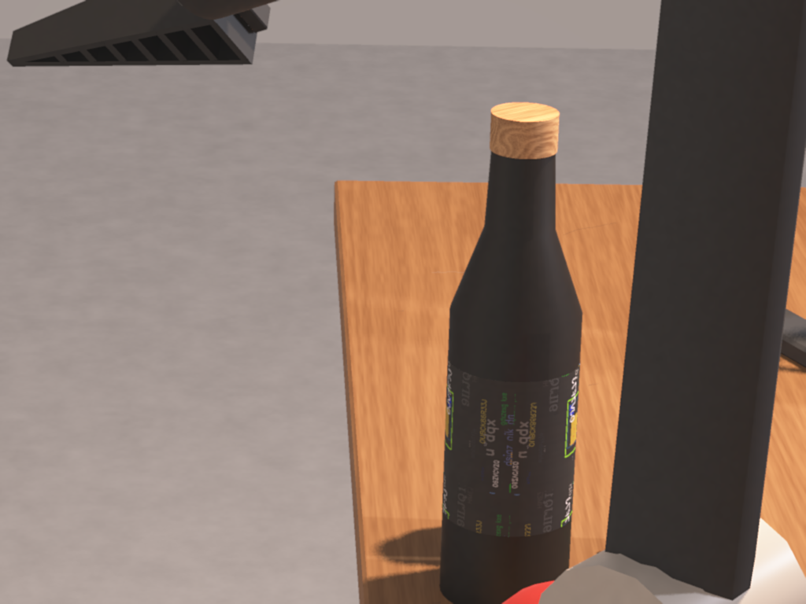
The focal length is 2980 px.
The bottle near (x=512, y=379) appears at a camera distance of 1.32 m.
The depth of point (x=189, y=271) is 4.56 m.
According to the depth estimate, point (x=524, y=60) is 5.77 m from the camera.
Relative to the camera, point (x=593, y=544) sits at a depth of 1.44 m.
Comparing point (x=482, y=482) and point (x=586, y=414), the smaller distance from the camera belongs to point (x=482, y=482).
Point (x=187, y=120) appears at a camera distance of 5.32 m.
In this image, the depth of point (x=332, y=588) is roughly 3.52 m.
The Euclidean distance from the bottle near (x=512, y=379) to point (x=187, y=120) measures 4.04 m.
